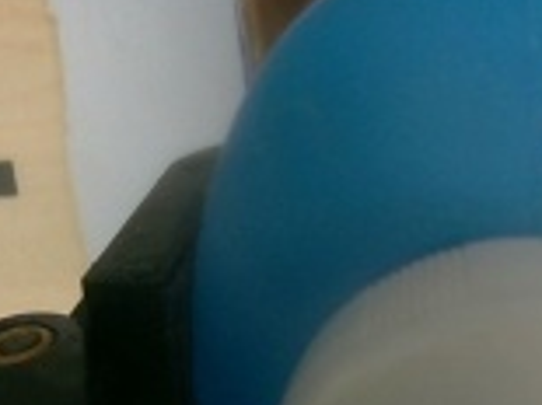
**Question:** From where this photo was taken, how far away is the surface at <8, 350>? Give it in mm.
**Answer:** 77 mm

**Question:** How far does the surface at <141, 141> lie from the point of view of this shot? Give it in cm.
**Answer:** 44.7 cm

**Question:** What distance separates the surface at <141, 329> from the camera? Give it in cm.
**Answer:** 8.1 cm

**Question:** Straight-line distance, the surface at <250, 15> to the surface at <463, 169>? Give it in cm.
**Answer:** 19.3 cm

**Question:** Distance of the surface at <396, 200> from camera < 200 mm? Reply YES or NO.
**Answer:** YES

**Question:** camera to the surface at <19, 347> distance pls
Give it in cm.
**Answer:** 7.7 cm

